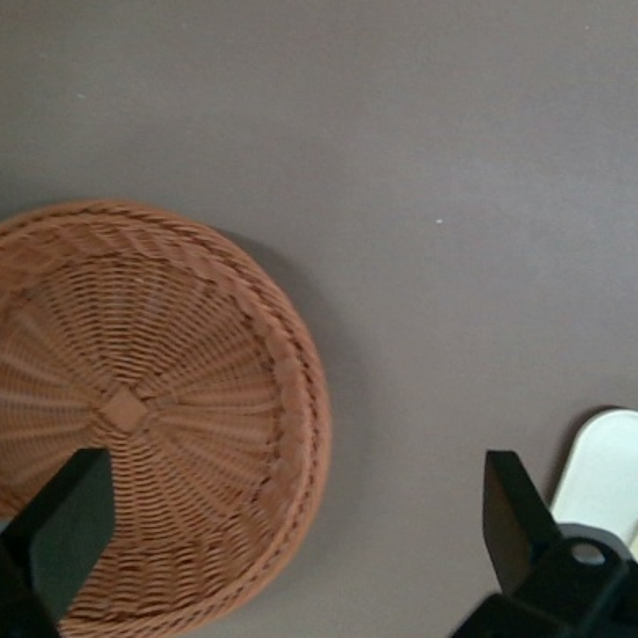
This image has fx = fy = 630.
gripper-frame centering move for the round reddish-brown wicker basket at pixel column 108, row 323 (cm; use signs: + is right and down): -16, 4
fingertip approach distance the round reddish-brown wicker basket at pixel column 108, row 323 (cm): 28
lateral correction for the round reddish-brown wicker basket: left
